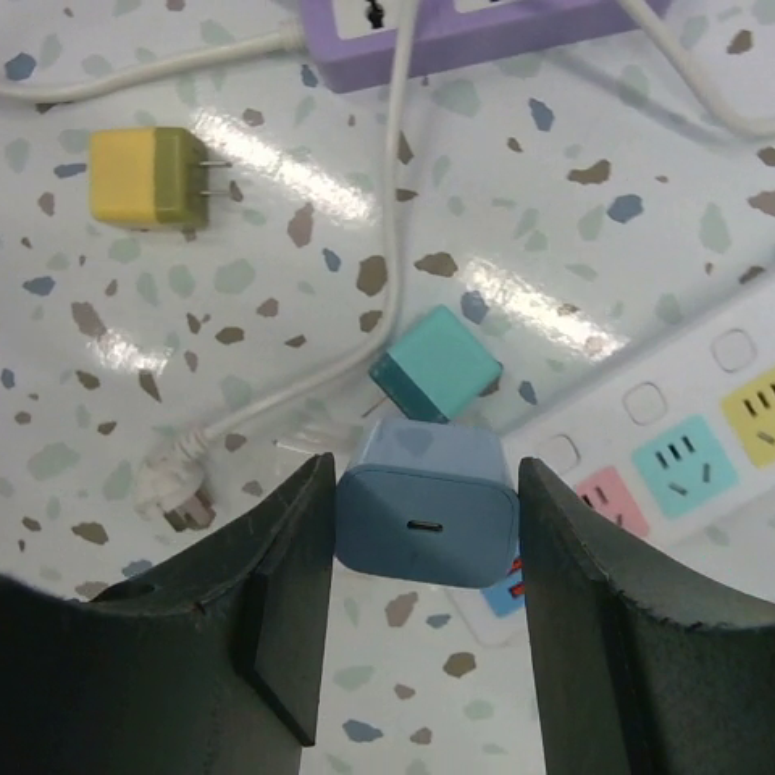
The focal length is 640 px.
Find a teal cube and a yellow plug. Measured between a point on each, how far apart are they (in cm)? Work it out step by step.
Teal cube: pixel (438, 364), depth ≈ 27.1 cm
Yellow plug: pixel (147, 175), depth ≈ 27.3 cm
Gap in the image plane ≈ 15.0 cm
Depth gap = 27.3 − 27.1 = 0.2 cm
Total distance = √(gap in the image plane² + depth gap²) = √(15.0² + 0.2²) = 15.0 cm
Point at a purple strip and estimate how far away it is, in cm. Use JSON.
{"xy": [438, 33], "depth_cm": 25.8}
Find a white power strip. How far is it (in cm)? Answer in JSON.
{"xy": [737, 352], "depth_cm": 25.9}
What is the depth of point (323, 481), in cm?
12.8
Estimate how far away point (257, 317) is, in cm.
30.1
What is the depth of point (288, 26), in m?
0.275
